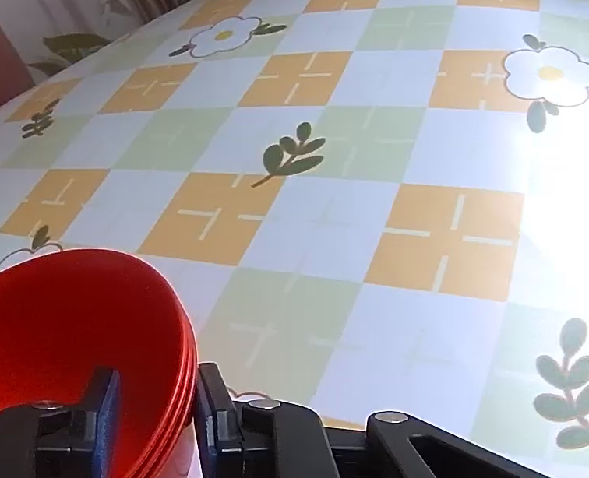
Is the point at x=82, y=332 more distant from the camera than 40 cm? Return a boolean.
false
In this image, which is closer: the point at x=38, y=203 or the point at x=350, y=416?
the point at x=350, y=416
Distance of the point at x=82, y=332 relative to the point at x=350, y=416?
9.3 cm
